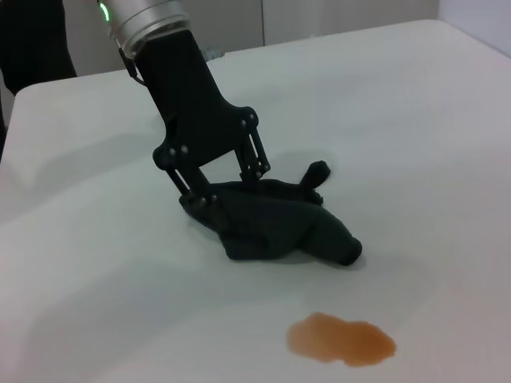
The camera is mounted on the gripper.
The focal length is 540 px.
At what distance from the camera does the rag appear?
A. 38.3 centimetres
B. 138.0 centimetres
C. 261.7 centimetres
D. 72.7 centimetres
Answer:
A.
Please, the length of the stains?
A. 6.5 centimetres
B. 4.5 centimetres
Answer:
A.
